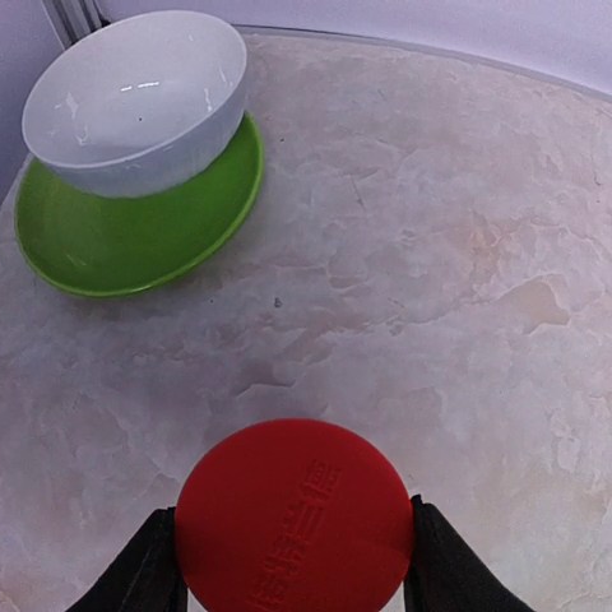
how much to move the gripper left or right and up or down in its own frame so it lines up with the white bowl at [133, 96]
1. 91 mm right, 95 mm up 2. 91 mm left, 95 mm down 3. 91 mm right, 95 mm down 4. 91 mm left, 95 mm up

4

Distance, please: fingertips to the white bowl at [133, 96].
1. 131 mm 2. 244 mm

2

